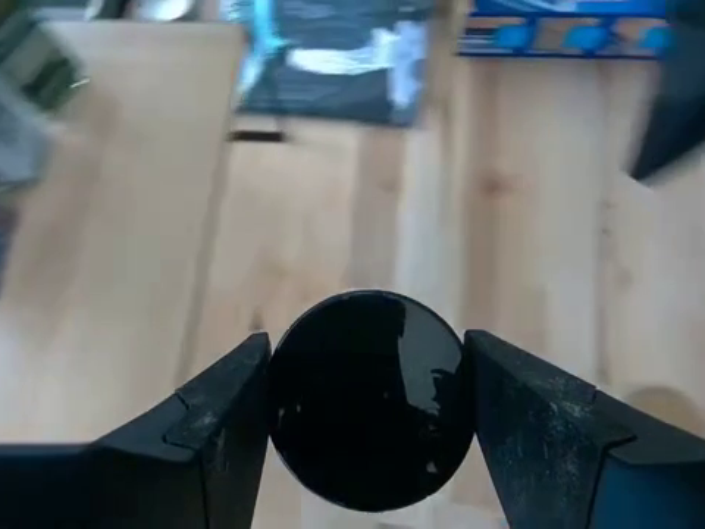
1. How far away from the viewer does the black lid at (366,397) sit?
94 mm
2. How far away from the viewer does pixel (701,228) sit?
419 mm
3. How far away from the viewer does pixel (149,262) sit?
271 mm
4. How far away from the viewer does pixel (491,443) sit?
90 mm
